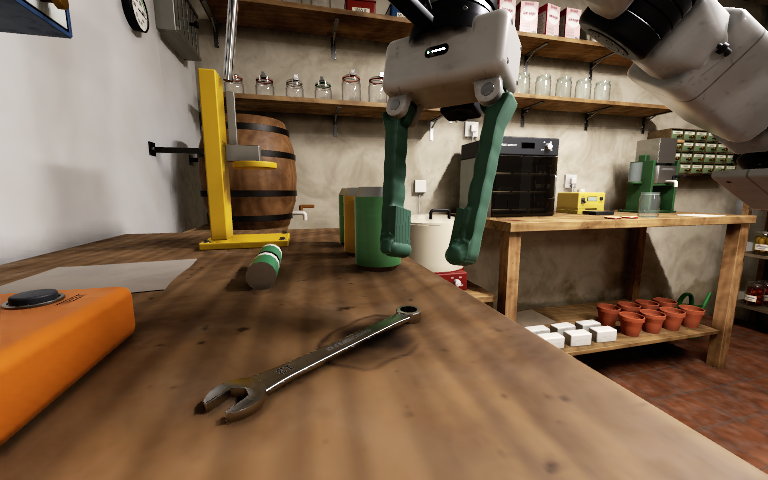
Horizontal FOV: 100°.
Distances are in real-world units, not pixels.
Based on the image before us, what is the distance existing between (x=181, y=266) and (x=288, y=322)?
0.29m

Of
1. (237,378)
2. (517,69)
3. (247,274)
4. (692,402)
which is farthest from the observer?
(692,402)

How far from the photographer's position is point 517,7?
173.7cm

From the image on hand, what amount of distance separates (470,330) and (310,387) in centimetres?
13.4

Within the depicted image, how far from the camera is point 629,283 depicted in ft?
7.57

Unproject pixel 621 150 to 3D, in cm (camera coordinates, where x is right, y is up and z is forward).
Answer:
(158.9, 59.9, 218.5)

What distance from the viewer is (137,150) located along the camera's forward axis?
3.077 ft

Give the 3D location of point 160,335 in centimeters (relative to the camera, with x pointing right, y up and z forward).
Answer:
(-17.2, -7.3, 25.1)

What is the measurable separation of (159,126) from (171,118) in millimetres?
131

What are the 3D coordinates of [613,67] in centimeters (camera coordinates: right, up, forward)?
(145.9, 109.7, 207.7)

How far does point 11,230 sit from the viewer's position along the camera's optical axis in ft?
1.70

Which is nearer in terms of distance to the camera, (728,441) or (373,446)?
(373,446)

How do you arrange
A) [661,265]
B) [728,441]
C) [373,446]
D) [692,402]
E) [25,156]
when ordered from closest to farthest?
1. [373,446]
2. [25,156]
3. [728,441]
4. [692,402]
5. [661,265]

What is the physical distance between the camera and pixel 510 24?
21.9 cm

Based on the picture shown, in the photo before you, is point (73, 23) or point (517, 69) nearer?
point (517, 69)

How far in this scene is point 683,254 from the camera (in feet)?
8.09

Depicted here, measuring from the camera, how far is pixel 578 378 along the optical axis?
193 millimetres

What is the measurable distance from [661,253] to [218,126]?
2.98 meters

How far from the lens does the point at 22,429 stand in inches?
5.98

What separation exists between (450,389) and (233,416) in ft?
0.37

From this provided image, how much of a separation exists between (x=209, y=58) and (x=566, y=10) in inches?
73.18

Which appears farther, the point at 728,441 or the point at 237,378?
the point at 728,441

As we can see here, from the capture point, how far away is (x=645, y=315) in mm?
1771
